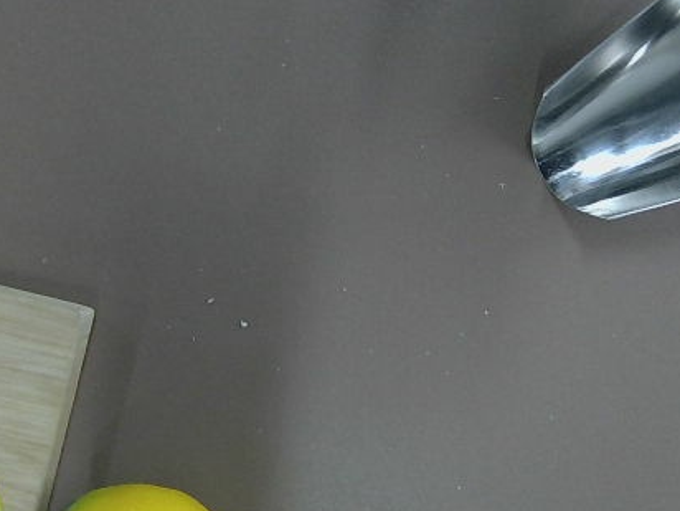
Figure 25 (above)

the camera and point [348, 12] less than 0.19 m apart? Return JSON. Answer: {"value": false}
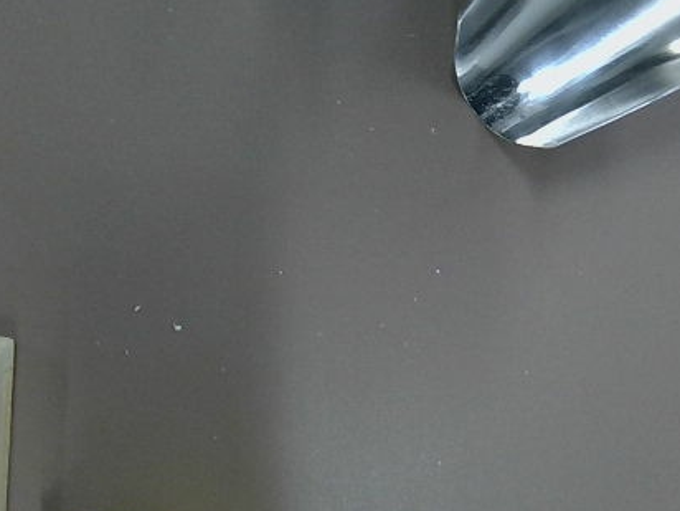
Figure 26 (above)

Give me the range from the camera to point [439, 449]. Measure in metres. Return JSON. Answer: {"value_m": 0.345}
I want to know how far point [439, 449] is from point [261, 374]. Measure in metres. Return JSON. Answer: {"value_m": 0.088}
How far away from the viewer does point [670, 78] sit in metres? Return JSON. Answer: {"value_m": 0.310}
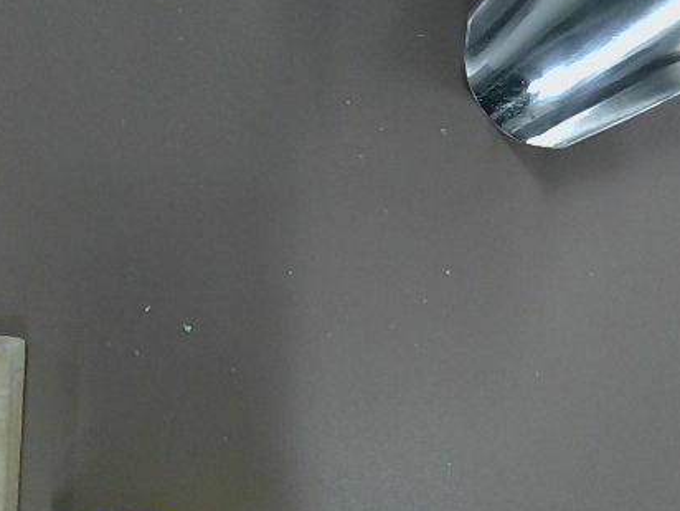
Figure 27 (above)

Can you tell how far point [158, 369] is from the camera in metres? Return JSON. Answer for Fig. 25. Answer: {"value_m": 0.380}
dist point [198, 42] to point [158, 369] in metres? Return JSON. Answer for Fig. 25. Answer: {"value_m": 0.160}
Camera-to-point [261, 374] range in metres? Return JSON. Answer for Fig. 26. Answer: {"value_m": 0.349}
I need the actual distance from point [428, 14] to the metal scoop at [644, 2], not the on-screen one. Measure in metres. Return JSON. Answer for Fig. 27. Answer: {"value_m": 0.092}
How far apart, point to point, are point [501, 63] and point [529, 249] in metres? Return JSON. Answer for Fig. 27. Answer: {"value_m": 0.082}
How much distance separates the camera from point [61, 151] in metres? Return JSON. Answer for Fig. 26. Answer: {"value_m": 0.351}
